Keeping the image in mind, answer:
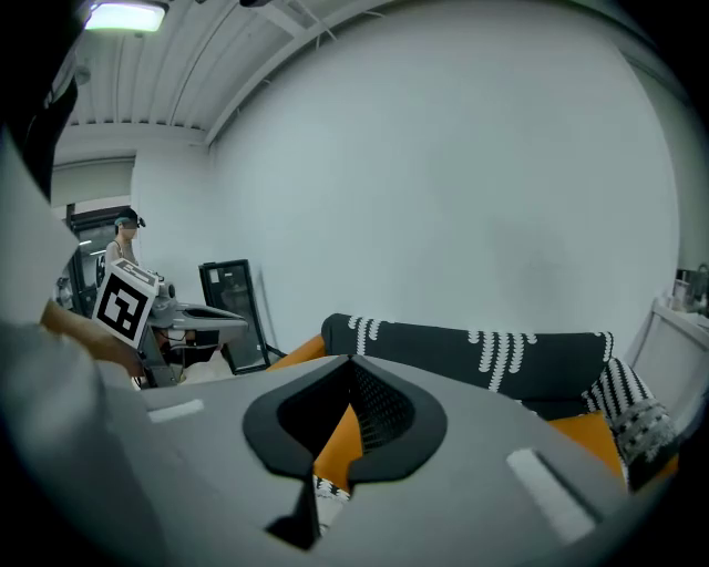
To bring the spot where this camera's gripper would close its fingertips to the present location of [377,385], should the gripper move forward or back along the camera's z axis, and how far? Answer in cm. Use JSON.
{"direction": "back", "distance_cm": 2.6}

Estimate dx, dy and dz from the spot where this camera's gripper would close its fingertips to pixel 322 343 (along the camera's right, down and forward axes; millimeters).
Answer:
(-191, 316, 847)

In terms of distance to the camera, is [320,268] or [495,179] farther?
[320,268]

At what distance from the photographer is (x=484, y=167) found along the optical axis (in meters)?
0.490

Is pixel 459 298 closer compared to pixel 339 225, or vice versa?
pixel 459 298

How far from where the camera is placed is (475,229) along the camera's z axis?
0.573 meters

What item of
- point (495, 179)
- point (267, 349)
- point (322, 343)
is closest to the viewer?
point (495, 179)

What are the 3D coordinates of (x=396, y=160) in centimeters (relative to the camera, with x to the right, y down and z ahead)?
(18.0, -55.3, 65.1)

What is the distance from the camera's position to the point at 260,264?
51.43 inches

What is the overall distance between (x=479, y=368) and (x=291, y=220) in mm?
1307

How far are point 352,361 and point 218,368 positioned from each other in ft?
6.857

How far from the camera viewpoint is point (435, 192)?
2.006ft

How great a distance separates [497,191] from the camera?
1.610 feet

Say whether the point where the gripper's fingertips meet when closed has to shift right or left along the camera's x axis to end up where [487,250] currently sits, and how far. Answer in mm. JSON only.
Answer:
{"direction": "right", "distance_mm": 536}

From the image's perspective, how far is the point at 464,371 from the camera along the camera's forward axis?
2.010ft

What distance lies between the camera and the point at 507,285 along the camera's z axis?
1.808 ft

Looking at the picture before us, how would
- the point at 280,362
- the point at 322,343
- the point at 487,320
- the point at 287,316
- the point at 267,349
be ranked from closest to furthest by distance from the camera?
the point at 487,320
the point at 280,362
the point at 322,343
the point at 287,316
the point at 267,349

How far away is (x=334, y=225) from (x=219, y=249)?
1803 millimetres

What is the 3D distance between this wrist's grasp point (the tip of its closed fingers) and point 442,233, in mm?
697

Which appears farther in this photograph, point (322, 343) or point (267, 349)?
point (267, 349)

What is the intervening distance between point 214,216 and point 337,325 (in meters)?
2.154

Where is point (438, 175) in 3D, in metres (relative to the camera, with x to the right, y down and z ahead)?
(0.341, -0.444, 0.589)

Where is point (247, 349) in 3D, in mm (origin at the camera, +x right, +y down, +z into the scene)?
(-1016, 632, 1347)

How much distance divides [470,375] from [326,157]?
1317 mm

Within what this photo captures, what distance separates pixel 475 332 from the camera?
632mm

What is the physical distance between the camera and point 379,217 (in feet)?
2.480

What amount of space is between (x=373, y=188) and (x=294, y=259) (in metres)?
0.683
